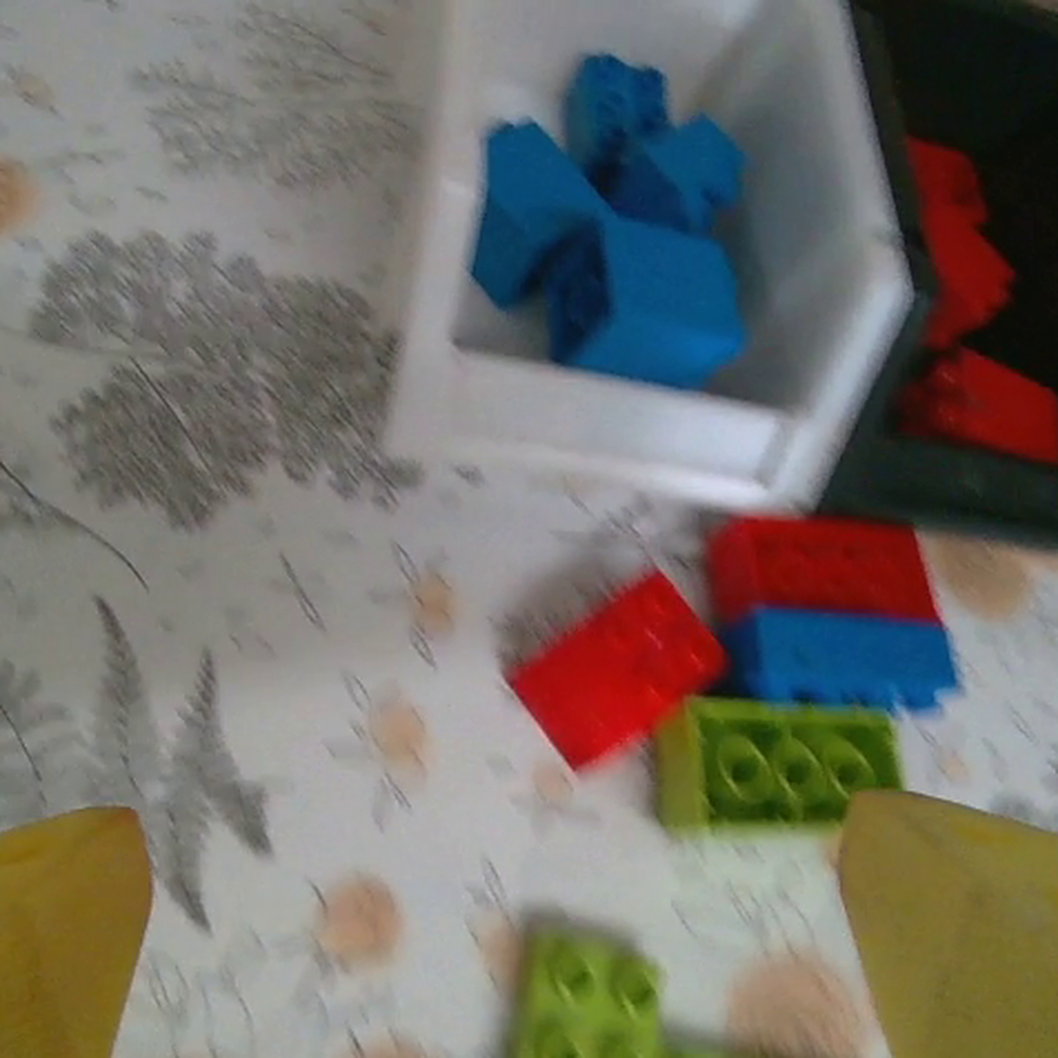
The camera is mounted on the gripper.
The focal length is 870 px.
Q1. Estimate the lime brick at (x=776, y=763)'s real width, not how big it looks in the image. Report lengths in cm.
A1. approx. 3.0 cm

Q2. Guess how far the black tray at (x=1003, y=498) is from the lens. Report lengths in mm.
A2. approx. 254 mm

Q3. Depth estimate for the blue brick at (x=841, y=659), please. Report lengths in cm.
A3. approx. 22.6 cm

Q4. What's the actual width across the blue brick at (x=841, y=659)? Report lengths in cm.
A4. approx. 2.3 cm

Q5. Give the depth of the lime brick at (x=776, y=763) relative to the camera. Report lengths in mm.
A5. approx. 221 mm

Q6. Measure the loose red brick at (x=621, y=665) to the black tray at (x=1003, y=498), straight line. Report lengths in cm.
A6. approx. 13.2 cm

